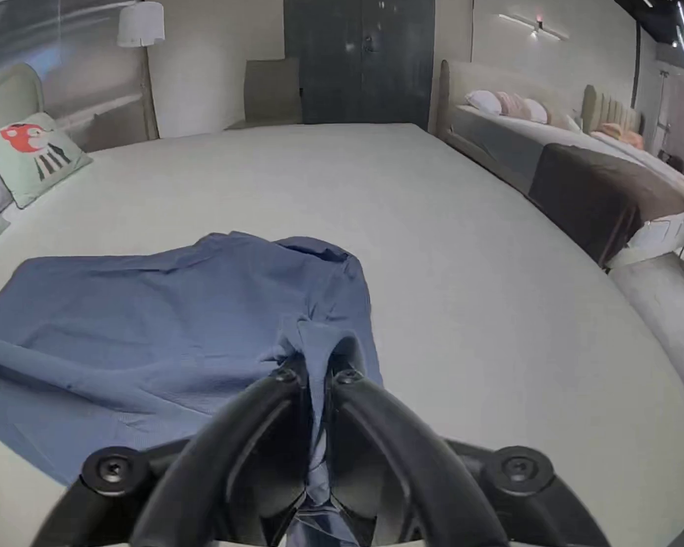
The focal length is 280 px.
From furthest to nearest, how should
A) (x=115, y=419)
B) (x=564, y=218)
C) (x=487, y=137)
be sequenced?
(x=487, y=137) → (x=564, y=218) → (x=115, y=419)

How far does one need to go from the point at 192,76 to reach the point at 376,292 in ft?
9.00

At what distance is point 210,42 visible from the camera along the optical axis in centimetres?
170.5

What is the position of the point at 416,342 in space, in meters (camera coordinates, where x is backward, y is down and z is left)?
(-0.268, 0.069, -0.074)

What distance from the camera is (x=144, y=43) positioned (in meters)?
1.18

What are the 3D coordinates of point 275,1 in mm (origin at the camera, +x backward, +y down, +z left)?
(-1587, -2343, 543)

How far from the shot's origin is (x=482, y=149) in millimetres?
1890

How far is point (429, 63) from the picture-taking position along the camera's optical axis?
2127 mm

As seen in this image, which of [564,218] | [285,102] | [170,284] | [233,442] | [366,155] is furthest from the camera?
[285,102]

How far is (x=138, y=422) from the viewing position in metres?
0.18

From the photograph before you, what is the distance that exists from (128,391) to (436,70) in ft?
10.16

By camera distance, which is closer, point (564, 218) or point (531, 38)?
point (564, 218)

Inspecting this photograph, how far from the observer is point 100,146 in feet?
4.47

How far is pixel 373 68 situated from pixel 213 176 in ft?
7.76

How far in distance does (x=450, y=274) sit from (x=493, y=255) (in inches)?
3.73

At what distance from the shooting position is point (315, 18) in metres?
1.76

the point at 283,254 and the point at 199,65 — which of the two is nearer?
the point at 283,254

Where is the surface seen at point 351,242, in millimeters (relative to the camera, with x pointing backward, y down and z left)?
(-394, -43, -14)

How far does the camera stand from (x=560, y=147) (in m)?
1.16

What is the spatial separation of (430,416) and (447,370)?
5.0 cm

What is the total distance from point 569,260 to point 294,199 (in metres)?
0.50

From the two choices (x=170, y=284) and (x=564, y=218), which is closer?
(x=170, y=284)

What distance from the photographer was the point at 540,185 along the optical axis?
52.50 inches
